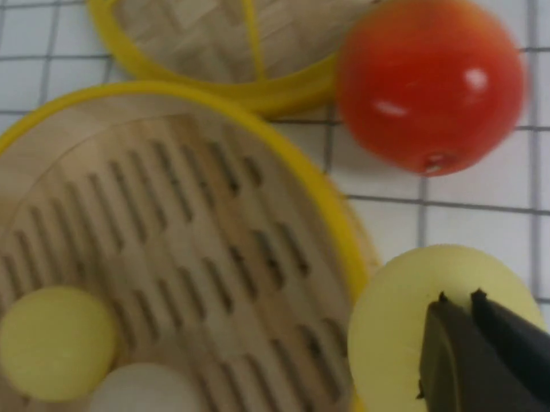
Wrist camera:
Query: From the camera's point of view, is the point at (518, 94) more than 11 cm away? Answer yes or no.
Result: Yes.
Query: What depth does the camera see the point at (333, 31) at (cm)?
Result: 25.5 cm.
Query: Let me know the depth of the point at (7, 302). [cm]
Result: 28.8 cm.
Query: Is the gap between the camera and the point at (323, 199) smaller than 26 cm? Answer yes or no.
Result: Yes.
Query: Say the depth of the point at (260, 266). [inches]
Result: 9.6 in.
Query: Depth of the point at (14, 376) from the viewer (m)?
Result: 0.239 m.
